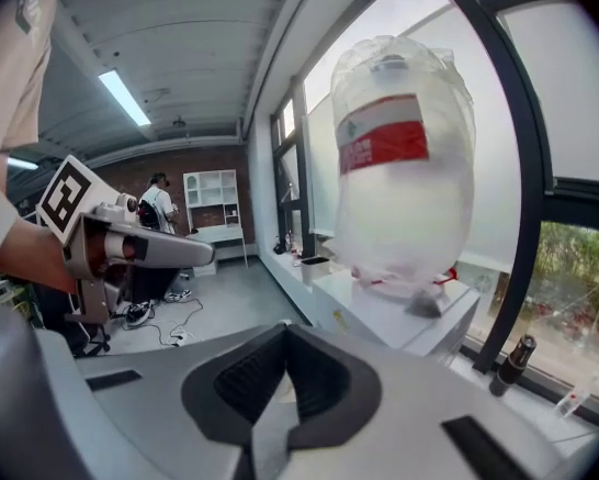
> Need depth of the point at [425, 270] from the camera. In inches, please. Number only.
9.1
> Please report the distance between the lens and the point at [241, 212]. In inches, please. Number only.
127.2
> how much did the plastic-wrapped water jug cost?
Can't tell the price of the jug from this photo.
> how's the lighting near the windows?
It's bright there, with daylight washing out parts of the window area.
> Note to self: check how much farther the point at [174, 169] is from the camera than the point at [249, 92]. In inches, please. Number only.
29.3
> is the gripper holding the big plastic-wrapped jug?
No, it isn't.
